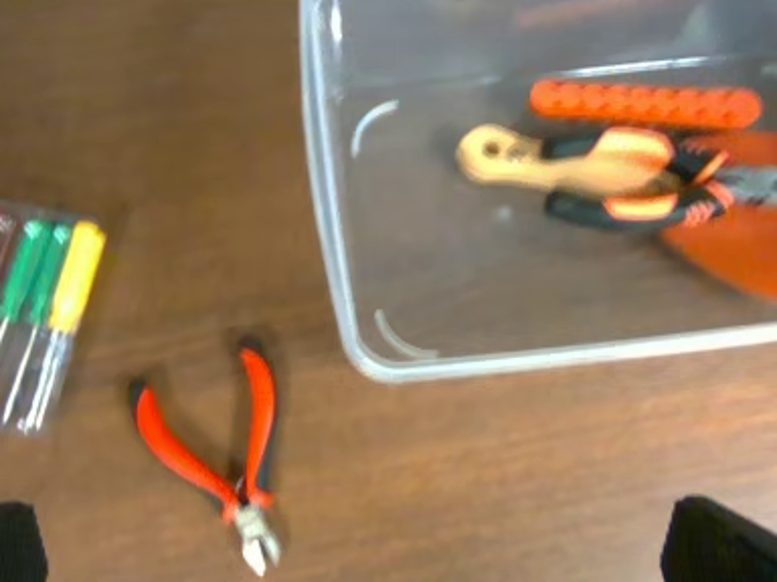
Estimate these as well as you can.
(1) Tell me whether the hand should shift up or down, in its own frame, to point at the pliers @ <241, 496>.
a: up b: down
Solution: b
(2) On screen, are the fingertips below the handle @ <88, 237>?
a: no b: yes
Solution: b
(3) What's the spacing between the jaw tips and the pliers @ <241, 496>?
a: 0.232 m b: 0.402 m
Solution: a
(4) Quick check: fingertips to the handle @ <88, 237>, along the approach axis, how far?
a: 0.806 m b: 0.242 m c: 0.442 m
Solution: b
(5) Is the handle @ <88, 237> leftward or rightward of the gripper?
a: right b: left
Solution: b
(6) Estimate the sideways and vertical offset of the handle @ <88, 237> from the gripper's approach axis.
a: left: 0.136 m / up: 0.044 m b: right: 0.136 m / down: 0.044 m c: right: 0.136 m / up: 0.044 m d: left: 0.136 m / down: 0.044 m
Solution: d
